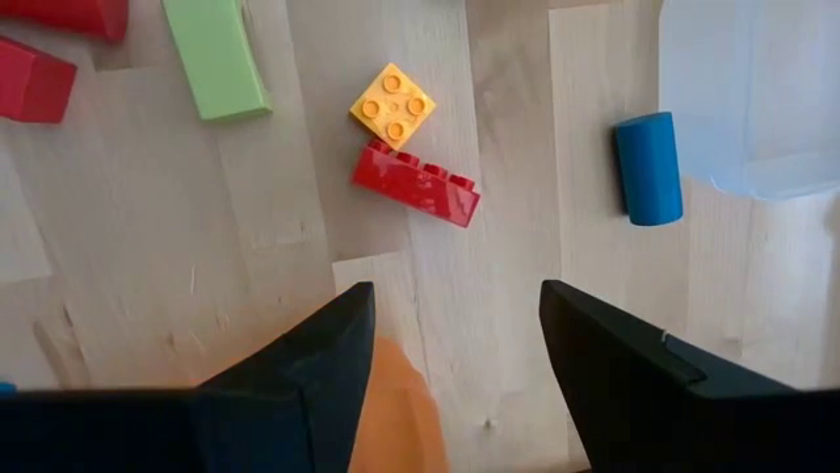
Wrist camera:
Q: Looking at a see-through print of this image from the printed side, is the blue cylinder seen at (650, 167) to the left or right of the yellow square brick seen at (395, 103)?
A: right
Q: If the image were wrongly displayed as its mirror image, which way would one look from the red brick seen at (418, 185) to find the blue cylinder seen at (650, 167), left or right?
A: left
